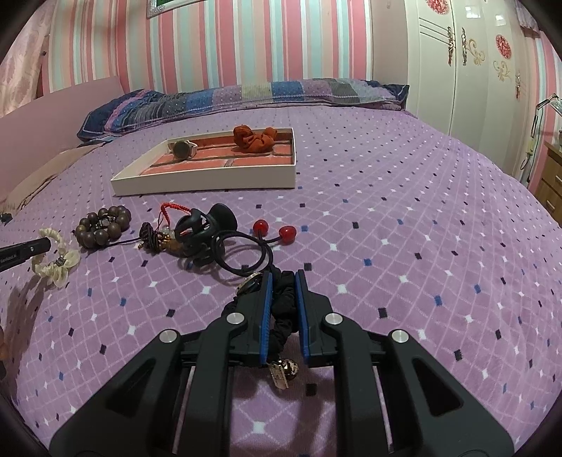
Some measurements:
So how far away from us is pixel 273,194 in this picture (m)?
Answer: Roughly 0.289 metres.
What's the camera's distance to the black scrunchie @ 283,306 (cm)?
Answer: Roughly 9.6 centimetres.
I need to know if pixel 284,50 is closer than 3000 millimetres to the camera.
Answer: Yes.
